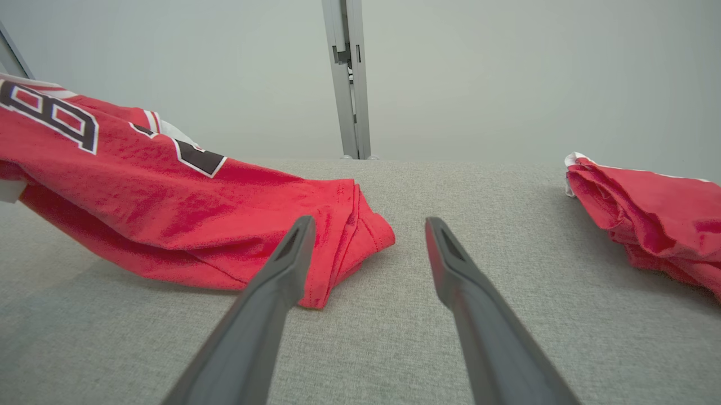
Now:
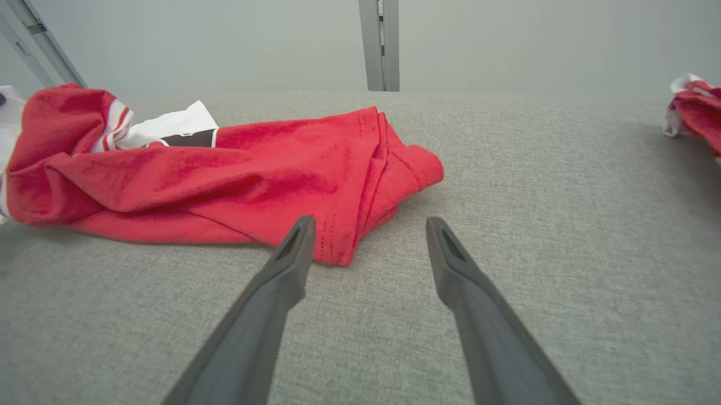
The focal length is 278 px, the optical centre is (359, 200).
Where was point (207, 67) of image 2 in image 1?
[197, 131]
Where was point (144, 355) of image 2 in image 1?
[160, 389]
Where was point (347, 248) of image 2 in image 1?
[322, 295]
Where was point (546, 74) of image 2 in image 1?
[491, 139]
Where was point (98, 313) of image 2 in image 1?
[118, 358]
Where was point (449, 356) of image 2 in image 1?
[395, 372]
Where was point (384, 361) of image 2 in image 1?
[349, 379]
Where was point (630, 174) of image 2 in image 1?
[535, 229]
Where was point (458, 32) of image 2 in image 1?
[417, 107]
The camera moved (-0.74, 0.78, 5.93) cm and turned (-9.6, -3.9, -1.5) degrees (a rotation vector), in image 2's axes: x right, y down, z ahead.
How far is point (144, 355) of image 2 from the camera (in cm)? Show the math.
Same point in image 1: (160, 389)
Lens distortion: too large to triangulate
Depth: about 13.5 cm
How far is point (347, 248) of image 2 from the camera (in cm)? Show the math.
Same point in image 1: (322, 295)
Lens distortion: small
Corrected for the turn = (322, 295) rotated by (9.6, 3.9, 1.5) degrees = (341, 244)
Shift in x = 341 - 347 = -6 px, too small to triangulate
Depth: about 14.7 cm
